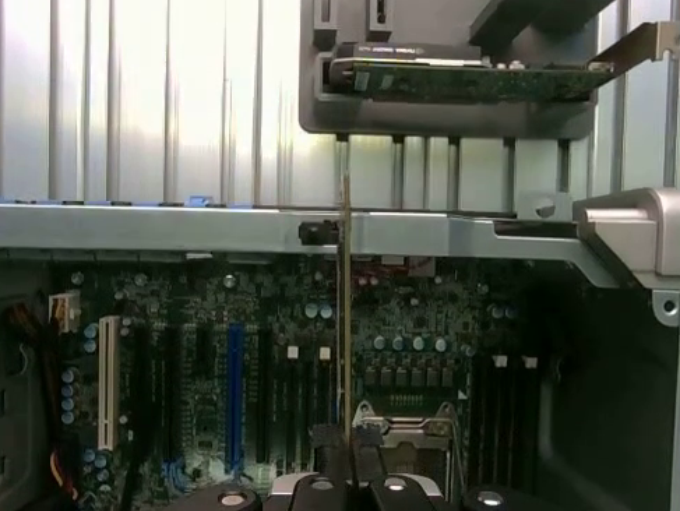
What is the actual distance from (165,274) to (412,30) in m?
0.234

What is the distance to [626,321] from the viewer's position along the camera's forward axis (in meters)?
0.289

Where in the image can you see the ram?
(346, 324)

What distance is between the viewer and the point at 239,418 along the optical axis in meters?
0.363

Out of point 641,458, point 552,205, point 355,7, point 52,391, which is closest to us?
point 552,205

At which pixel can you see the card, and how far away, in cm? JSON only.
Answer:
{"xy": [474, 77], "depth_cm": 32.1}

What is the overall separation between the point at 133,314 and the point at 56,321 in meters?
0.051

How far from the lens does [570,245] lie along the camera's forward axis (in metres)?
0.243

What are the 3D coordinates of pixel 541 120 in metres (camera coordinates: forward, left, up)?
(0.394, -0.141, 0.095)

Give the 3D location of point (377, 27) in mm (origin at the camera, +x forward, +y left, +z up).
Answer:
(358, -24, 147)

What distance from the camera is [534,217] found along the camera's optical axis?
0.796ft

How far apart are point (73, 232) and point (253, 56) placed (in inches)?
8.60

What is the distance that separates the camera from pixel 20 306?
0.293 meters

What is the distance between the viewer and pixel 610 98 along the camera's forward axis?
0.405 metres

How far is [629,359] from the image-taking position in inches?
11.26

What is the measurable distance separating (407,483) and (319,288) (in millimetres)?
263

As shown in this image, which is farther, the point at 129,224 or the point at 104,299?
the point at 104,299

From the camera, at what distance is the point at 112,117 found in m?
0.372
